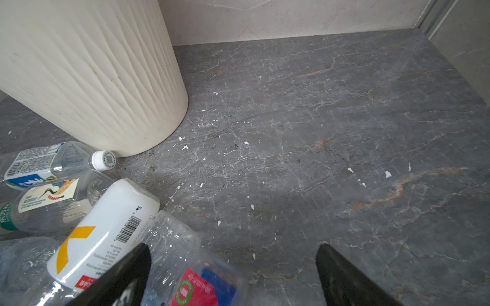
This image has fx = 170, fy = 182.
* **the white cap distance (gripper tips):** 270 millimeters
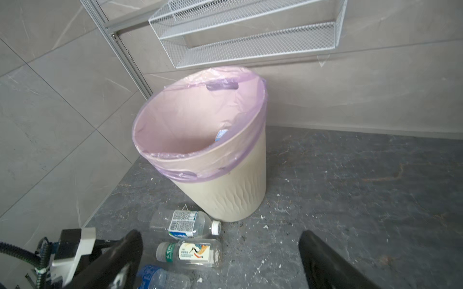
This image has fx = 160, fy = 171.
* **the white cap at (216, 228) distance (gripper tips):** 345 millimeters
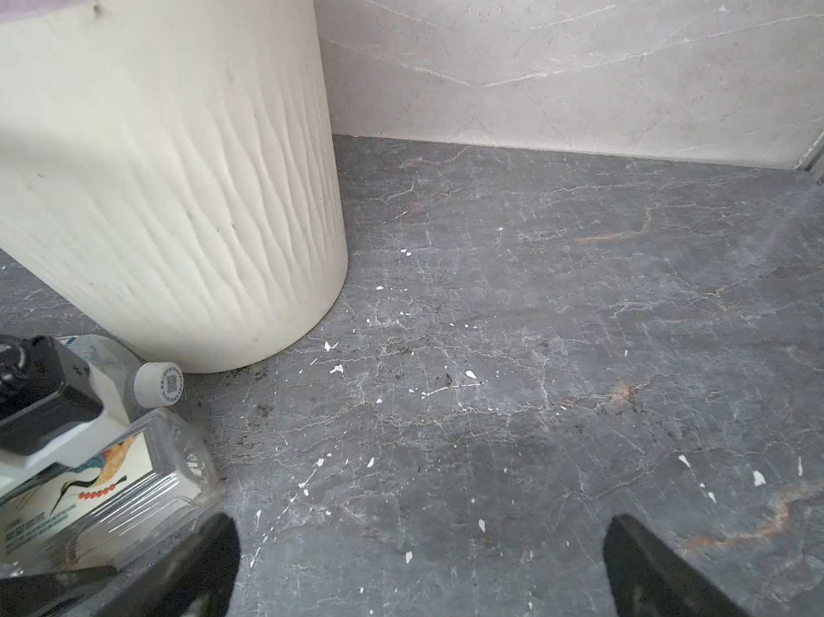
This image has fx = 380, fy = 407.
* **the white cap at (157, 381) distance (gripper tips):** 249 millimeters
